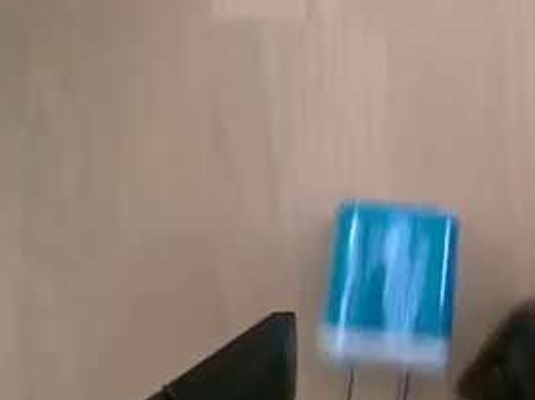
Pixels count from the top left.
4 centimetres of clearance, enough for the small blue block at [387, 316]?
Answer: Yep
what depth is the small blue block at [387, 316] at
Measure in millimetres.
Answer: 133
